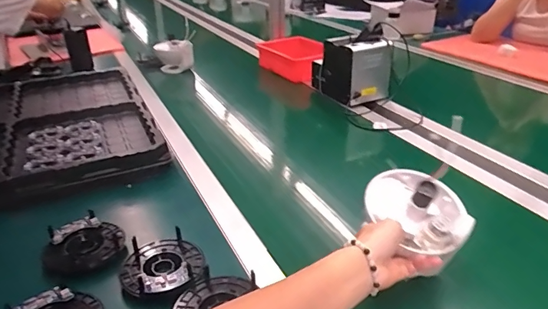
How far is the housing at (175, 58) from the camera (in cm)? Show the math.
Edges: (153, 50), (193, 50)
Actual size ≈ 12.1 cm
Size in the image = 193 − 153 = 40 px
Focal length ≈ 430 px
Distance from the camera = focal length × actual size ÷ size in the image = 430 × 12.1 ÷ 40 = 130.1 cm
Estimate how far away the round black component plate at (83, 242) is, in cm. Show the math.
Edges: (43, 249), (125, 249)
Actual size ≈ 10.9 cm
Size in the image = 125 − 43 = 82 px
Distance from the camera = focal length × actual size ÷ size in the image = 430 × 10.9 ÷ 82 = 57.2 cm
